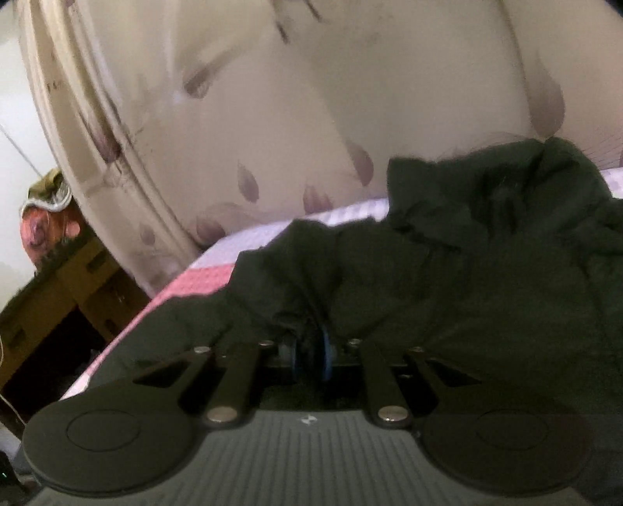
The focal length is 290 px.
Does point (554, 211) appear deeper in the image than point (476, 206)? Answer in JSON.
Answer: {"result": false}
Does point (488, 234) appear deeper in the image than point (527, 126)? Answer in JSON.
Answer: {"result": false}
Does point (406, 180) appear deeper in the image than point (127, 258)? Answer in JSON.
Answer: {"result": false}
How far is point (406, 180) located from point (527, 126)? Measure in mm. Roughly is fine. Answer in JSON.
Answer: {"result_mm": 186}
